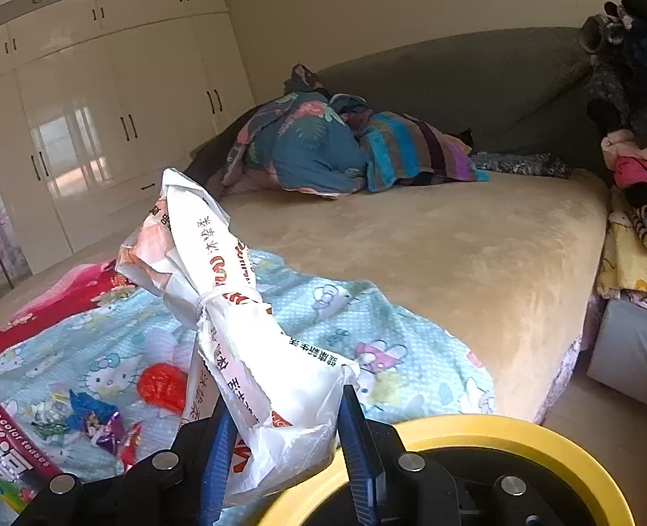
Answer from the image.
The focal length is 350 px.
Prompt: How far back from the lens is the beige bed at [433, 254] in inches?
Response: Looks like 23.7in.

Prompt: Estimate how far point [563, 139] lies from the beige bed at [433, 254] in the physical scene. Give it in inches.
Response: It's about 39.3in.

Prompt: From where the camera stands, is point [359, 44] or point [245, 378] closer?
Response: Pretty sure it's point [245, 378].

